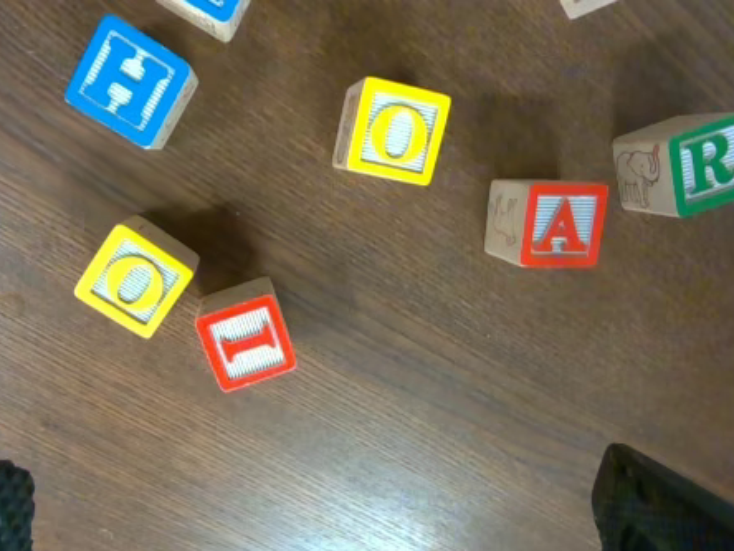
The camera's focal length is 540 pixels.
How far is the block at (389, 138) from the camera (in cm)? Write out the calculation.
True size ≈ 2.9 cm
Edge pixels: (381, 176), (401, 86)
Size in pixels = sqrt((401 - 381)^2 + (176 - 86)^2) = 92 px
Depth = focal length * true size / size in pixels = 540 * 2.9 / 92 = 17.0 cm
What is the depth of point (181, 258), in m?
0.186
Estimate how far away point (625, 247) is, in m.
0.228
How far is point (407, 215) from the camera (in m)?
0.216
